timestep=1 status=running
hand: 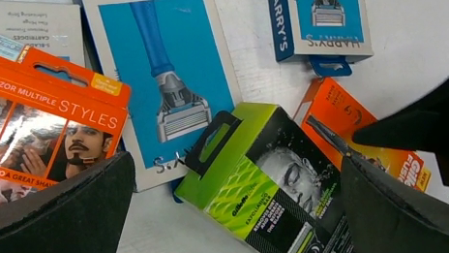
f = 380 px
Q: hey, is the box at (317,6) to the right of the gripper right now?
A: Yes.
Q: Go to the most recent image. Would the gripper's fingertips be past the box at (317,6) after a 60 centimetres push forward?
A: Yes.
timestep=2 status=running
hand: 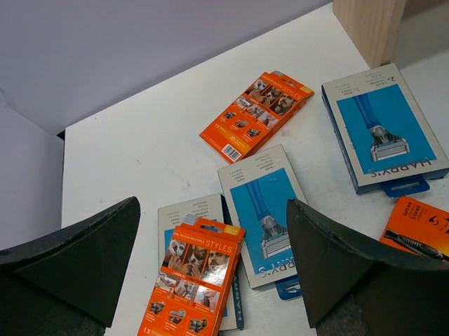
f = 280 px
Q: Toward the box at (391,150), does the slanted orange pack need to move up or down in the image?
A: Up.
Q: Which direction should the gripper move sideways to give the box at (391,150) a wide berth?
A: Left.
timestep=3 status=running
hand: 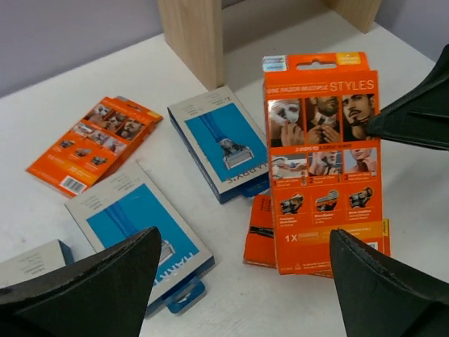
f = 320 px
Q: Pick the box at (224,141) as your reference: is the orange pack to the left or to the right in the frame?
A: Right.
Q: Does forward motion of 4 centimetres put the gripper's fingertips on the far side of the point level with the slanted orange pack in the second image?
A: No.
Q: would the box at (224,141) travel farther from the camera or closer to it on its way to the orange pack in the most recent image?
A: Closer.
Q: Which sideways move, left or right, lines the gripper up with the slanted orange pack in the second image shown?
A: Right.
